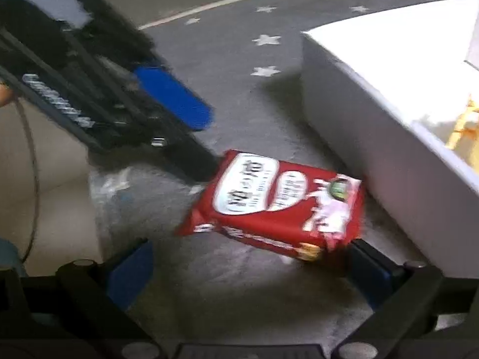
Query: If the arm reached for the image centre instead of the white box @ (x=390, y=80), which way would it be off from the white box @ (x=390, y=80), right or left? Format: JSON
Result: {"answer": "left"}
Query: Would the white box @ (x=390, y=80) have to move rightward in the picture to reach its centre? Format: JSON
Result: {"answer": "no"}
